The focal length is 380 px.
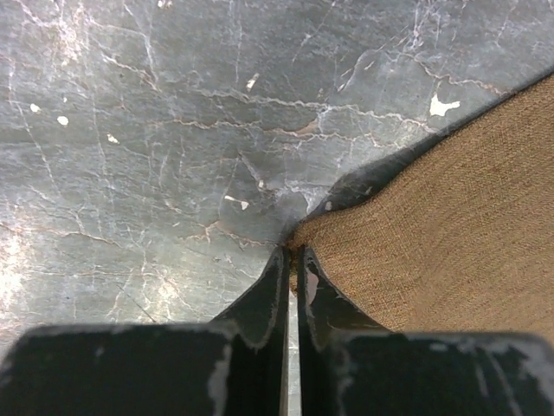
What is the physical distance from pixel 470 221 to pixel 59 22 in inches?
5.99

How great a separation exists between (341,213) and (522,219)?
0.08 metres

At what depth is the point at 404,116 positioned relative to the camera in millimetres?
123

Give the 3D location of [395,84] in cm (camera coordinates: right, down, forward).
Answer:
(3.8, -3.9, 11.7)

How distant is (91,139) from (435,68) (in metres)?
0.11

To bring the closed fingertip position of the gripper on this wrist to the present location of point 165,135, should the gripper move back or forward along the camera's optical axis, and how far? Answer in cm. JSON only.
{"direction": "back", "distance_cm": 3.1}

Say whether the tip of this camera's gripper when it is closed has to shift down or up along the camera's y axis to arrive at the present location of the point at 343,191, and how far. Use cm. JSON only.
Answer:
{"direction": "up", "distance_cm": 2.5}

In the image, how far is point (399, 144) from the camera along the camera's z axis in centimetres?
12.9

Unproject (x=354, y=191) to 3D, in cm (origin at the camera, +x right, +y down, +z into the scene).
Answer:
(2.9, -0.6, 13.8)

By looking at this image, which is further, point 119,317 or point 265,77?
point 119,317

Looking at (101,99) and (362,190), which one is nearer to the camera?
(101,99)

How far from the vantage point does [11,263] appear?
138 mm

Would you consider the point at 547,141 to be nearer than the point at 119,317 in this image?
Yes

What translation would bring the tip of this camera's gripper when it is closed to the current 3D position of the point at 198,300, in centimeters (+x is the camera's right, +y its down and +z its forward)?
(-4.0, 2.0, 1.0)

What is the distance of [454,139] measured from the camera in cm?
12.9

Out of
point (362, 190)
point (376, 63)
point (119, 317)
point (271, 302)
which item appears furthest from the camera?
point (119, 317)

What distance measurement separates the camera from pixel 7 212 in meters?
0.13

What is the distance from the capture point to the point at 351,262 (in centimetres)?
15.2

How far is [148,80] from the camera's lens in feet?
0.35

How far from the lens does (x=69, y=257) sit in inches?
5.49

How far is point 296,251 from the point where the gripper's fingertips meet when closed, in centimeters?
1.2

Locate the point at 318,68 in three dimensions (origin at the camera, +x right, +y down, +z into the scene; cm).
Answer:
(1.2, -4.2, 11.1)

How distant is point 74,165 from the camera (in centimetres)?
12.0

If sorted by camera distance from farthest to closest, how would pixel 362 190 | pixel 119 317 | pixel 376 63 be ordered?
pixel 119 317 > pixel 362 190 > pixel 376 63

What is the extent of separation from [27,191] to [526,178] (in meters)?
0.18

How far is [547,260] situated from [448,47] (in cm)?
11.3

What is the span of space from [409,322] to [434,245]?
44mm
